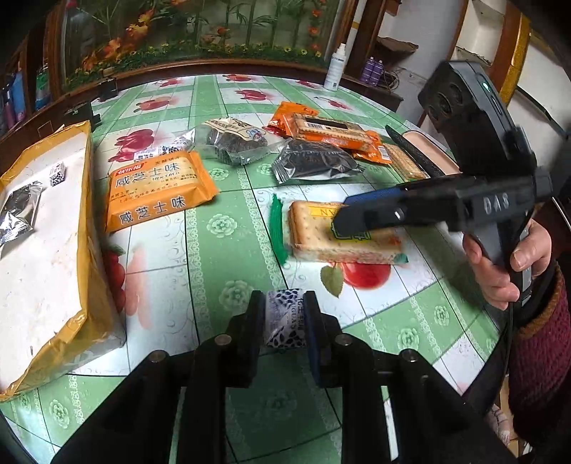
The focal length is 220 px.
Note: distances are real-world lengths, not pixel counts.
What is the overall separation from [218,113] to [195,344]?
330 millimetres

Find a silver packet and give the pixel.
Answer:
(18, 211)

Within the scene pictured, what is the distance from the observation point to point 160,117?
272mm

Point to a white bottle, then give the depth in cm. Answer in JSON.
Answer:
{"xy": [335, 68], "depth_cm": 51.3}

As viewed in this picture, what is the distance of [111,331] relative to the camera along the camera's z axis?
82 mm

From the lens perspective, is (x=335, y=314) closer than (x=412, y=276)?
Yes

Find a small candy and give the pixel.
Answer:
(57, 173)

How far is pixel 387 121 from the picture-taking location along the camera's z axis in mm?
445

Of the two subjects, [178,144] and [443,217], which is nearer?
[443,217]

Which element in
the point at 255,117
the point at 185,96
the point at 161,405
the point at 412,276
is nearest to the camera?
the point at 161,405

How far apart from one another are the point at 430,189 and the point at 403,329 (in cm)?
10.2

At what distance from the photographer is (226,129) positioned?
0.188 m

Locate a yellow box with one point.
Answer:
(87, 250)

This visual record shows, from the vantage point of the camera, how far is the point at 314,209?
0.161 metres

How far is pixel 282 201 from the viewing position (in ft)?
0.631

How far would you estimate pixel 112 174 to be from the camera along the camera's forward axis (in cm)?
15.3

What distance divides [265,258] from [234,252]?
0.87 inches

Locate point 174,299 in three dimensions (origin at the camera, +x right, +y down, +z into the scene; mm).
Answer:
(-68, 37, 121)

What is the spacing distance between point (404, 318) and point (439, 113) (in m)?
0.170

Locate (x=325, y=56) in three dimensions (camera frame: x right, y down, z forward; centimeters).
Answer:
(28.3, -124.3, 107.6)

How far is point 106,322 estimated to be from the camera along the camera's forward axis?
3.11 inches
